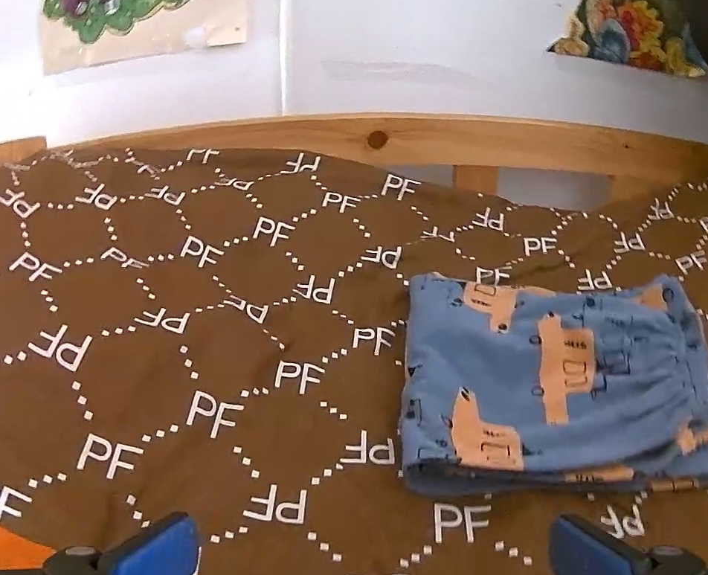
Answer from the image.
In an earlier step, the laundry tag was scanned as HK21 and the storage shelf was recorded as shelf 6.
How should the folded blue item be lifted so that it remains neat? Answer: It should be gripped gently through all of its layers and lifted slowly so that it does not unfold.
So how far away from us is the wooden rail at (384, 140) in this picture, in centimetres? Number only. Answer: 54.8
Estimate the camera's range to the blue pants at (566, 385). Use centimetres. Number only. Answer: 32.3
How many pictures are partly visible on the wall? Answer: Two pictures
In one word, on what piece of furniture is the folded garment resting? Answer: Bed
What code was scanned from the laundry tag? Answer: The code scanned from the laundry tag was HK21.
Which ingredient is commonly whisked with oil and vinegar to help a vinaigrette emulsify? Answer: Mustard
